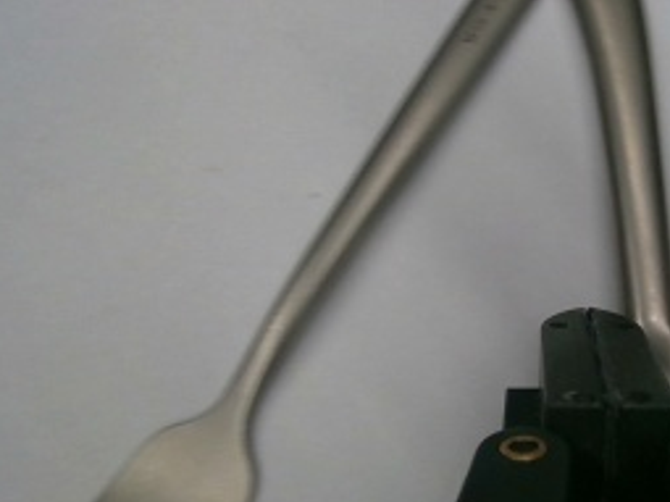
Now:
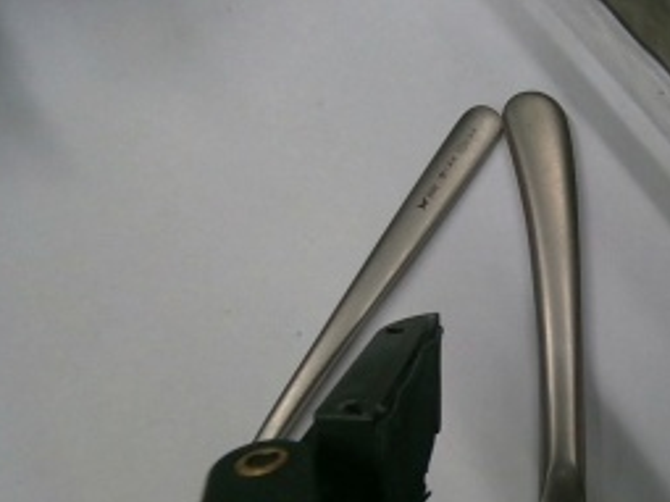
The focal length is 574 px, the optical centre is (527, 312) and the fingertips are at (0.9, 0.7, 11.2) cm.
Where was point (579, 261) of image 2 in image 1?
[657, 107]
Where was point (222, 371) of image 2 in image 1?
[208, 243]
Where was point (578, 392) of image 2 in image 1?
[663, 245]
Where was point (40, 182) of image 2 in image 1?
out of view
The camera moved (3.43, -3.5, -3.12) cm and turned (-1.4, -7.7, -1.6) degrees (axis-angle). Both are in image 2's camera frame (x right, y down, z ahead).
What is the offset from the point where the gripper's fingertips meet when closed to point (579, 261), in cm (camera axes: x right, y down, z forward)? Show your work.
Same point in image 1: (657, 107)
Lens distortion: small
With the camera's turn undone = (657, 107) rotated by (1.4, 7.7, 1.6) degrees = (749, 87)
Shift in y = 87 − 261 = -174 px
Pixels from centre = 87 − 312 = -225 px
Depth = (focal length × move down − pixels from centre × move ahead) / shift = (574 × (-3.5) − (-225) × (-3.12)) / (-174) = (-2009 − 702) / (-174) = -2711 / (-174) = 15.6 cm
Right of the camera = (x − centre x) × depth / focal length = (579 − 527) × 15.6 / 574 = 1.4 cm
Down from the camera = (y − centre y) × depth / focal length = (261 − 312) × 15.6 / 574 = -1.4 cm
From the fingertips = (right, down, depth) − fingertips = (1.4, -1.4, 15.6) − (0.9, 0.7, 11.2) = (0.5, -2.1, 4.4) cm
Would closing now pinch that exact spot? no
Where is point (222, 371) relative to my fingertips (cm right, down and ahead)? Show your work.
Same point in image 1: (208, 243)
Lens distortion: small
With the camera's turn undone = (208, 243) rotated by (1.4, 7.7, 1.6) degrees = (304, 226)
Shift in y = 226 − 371 = -145 px
Pixels from centre = 226 − 312 = -86 px
Depth = (focal length × move down − pixels from centre × move ahead) / shift = (574 × (-3.5) − (-86) × (-3.12)) / (-145) = (-2009 − 268.32) / (-145) = -2277.32 / (-145) = 15.7 cm
Right of the camera = (x − centre x) × depth / focal length = (222 − 527) × 15.7 / 574 = -8.3 cm
Down from the camera = (y − centre y) × depth / focal length = (371 − 312) × 15.7 / 574 = 1.6 cm
From the fingertips = (right, down, depth) − fingertips = (-8.3, 1.6, 15.7) − (0.9, 0.7, 11.2) = (-9.2, 0.9, 4.5) cm
Would closing now pinch that exact spot? no
